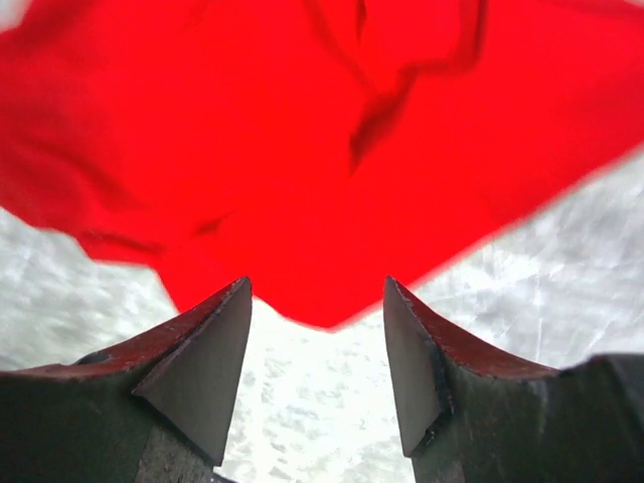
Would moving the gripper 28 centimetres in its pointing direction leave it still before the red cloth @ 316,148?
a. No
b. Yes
a

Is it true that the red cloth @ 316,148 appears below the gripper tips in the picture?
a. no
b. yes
a

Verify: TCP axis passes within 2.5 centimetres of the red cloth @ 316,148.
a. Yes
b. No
b

